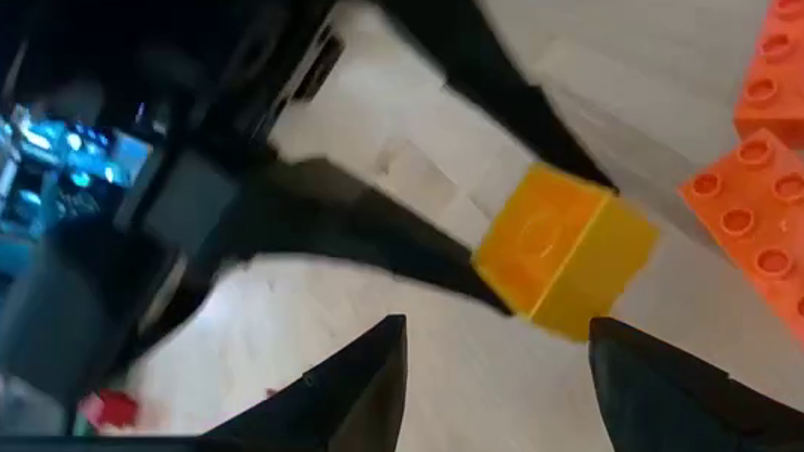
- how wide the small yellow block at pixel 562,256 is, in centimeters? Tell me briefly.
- Width-wise, the small yellow block at pixel 562,256 comes in at 3 centimeters.
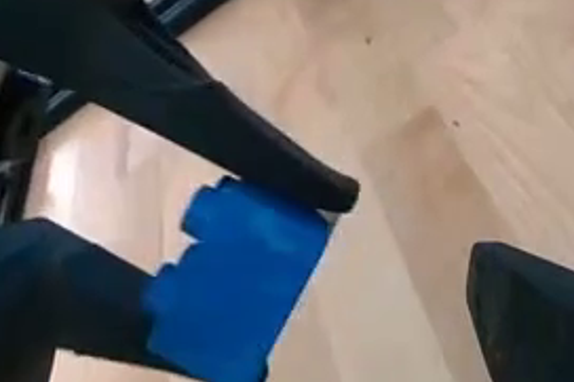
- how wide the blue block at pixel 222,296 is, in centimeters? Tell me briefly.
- Width-wise, the blue block at pixel 222,296 comes in at 2 centimeters.
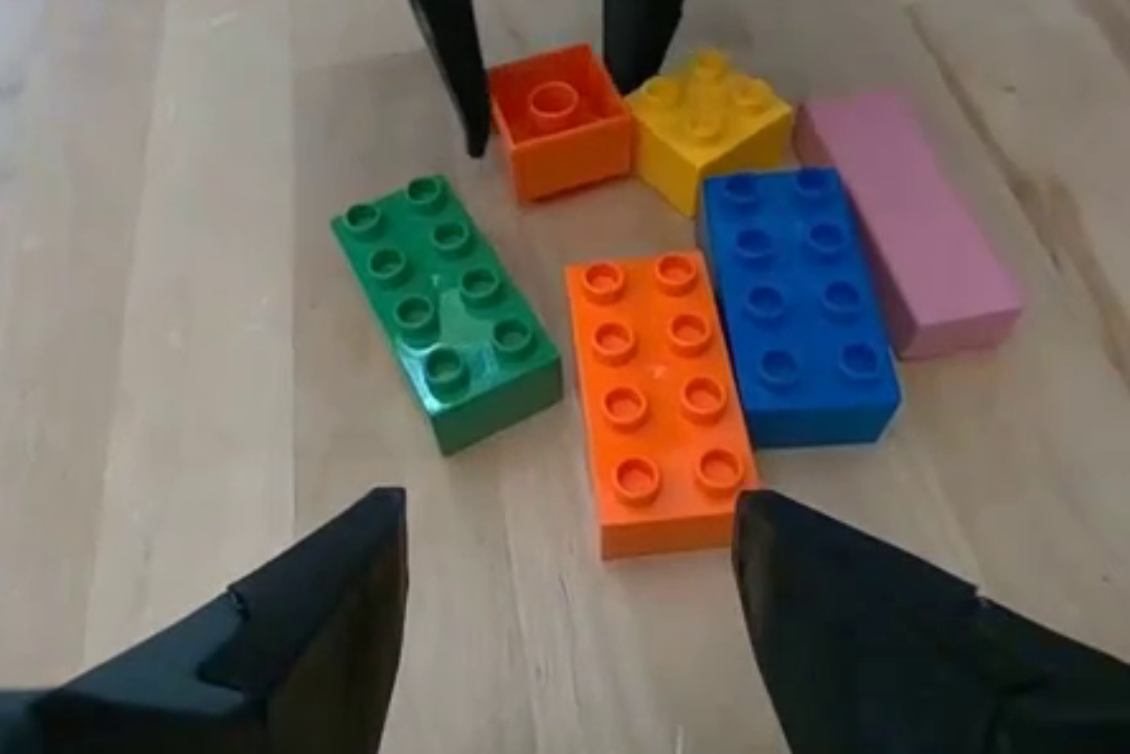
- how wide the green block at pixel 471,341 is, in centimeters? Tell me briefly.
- Width-wise, the green block at pixel 471,341 comes in at 3 centimeters.
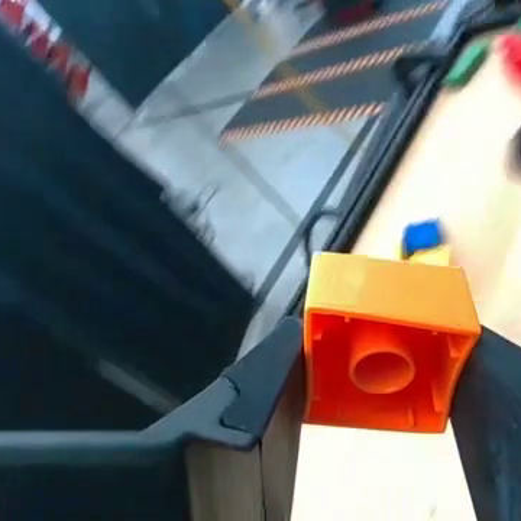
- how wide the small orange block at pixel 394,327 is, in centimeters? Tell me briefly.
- Width-wise, the small orange block at pixel 394,327 comes in at 3 centimeters.
